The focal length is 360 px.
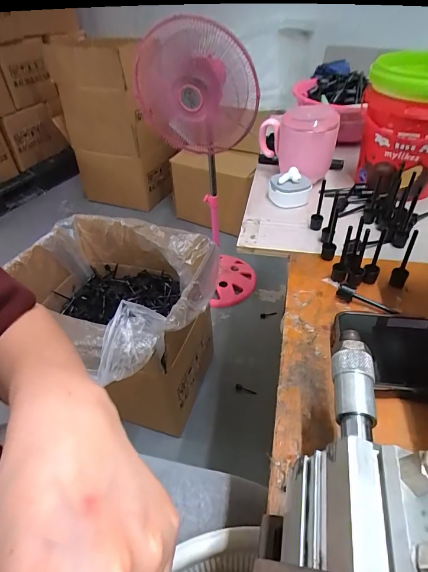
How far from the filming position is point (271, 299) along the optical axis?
1350 mm

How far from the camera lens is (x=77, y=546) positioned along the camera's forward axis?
12.5 centimetres

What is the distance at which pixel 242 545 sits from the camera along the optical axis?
35.7cm

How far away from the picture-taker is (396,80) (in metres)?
0.424

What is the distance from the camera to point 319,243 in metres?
0.422

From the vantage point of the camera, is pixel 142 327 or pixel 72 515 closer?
pixel 72 515

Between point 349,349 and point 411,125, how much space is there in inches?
13.12

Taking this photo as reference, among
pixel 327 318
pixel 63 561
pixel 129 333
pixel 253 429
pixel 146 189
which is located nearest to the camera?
pixel 63 561

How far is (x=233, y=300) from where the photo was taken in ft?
4.456

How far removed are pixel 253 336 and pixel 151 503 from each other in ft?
3.548

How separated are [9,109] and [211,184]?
1.544 meters

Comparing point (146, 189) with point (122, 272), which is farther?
point (146, 189)

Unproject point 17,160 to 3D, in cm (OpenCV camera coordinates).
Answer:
(-116.5, -74.1, 211.0)

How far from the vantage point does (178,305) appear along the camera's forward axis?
720mm

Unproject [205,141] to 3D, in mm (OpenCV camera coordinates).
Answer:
(-24, -411, 1011)

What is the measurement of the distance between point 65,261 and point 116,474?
935mm

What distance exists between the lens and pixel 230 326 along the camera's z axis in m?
1.274

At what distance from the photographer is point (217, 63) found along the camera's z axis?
903 mm

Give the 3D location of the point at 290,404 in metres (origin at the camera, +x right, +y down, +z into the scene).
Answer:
(0.059, 0.091, 0.274)

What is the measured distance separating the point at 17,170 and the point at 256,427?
2.000 m

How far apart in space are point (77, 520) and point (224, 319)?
1.172m

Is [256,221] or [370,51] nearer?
[256,221]

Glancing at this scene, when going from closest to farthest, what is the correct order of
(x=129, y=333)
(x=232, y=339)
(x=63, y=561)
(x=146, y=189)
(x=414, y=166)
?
(x=63, y=561)
(x=414, y=166)
(x=129, y=333)
(x=232, y=339)
(x=146, y=189)
